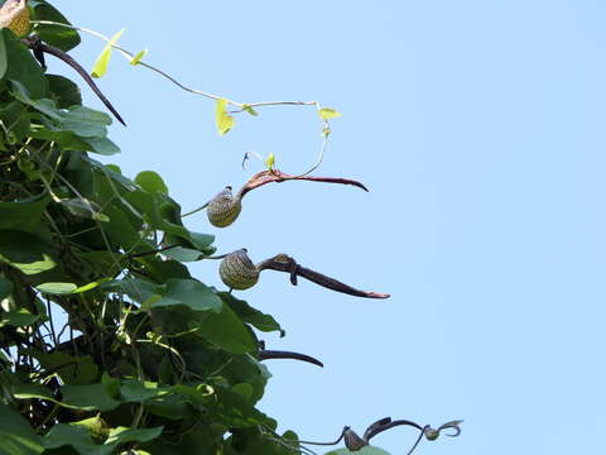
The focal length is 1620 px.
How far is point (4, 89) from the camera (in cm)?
145.6
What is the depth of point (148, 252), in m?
1.495
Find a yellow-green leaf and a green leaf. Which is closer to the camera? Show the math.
Yellow-green leaf: at (105, 57), depth ≈ 153.8 cm
Green leaf: at (71, 396), depth ≈ 139.5 cm
Compare the depths: 139.5 < 153.8
Closer: green leaf
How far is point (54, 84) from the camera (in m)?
1.640
